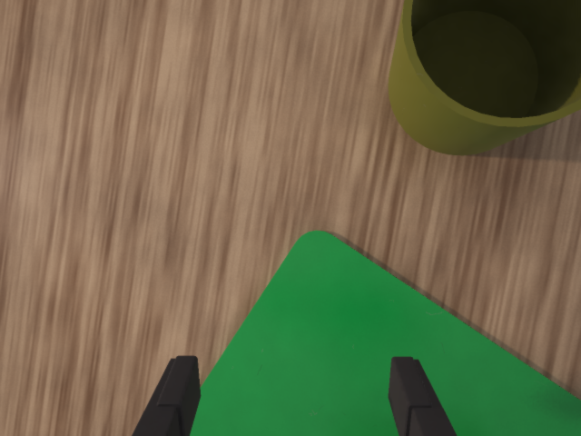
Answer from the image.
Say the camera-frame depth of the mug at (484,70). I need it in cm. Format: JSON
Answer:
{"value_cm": 22.3}
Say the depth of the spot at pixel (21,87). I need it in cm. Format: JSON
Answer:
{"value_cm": 27.2}
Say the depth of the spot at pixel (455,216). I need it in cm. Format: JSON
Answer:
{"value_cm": 23.1}
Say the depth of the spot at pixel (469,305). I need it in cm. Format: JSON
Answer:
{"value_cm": 23.1}
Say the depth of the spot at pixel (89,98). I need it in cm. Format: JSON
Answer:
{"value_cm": 26.4}
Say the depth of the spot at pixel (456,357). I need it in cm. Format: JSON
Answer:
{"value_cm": 23.0}
